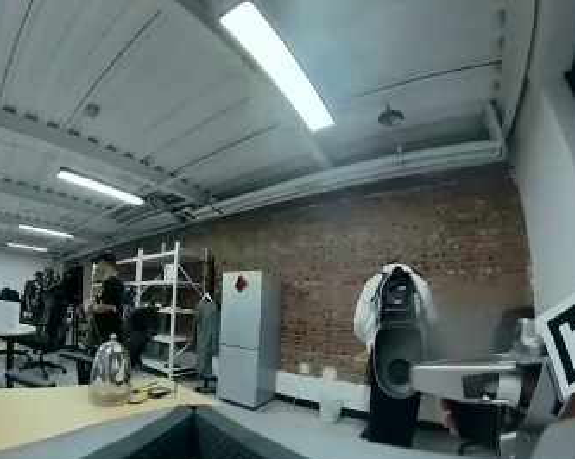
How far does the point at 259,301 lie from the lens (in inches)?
104.30

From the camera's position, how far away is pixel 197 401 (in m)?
0.768

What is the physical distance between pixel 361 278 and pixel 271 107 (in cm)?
191.3

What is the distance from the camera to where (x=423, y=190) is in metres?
2.878

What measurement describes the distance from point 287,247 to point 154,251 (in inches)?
105.04

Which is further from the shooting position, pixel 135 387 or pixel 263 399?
pixel 263 399

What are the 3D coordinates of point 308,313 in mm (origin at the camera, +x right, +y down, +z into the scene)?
(269, 950, 3014)

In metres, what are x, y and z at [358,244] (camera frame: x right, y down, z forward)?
(0.777, 0.149, 3.019)

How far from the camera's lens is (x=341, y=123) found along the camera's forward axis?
2.674 metres

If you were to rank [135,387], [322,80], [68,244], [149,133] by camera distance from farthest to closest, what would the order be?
[68,244], [149,133], [322,80], [135,387]

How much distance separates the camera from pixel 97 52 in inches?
56.76

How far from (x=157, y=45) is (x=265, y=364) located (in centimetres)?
307.3

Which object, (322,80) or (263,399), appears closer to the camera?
(322,80)

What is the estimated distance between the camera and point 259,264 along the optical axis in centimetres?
345.1

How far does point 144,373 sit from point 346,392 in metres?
2.809

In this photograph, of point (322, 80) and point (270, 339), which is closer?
point (322, 80)

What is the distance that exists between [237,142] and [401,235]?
1963mm

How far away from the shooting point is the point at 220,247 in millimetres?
3804

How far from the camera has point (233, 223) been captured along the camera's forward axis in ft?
12.518

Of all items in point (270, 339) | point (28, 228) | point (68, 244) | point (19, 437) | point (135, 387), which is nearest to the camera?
point (19, 437)

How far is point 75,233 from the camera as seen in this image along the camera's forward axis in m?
4.234

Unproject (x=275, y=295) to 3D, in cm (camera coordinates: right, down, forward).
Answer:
(-11.7, 75.7, 299.3)

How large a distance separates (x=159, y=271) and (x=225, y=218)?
158.4 cm
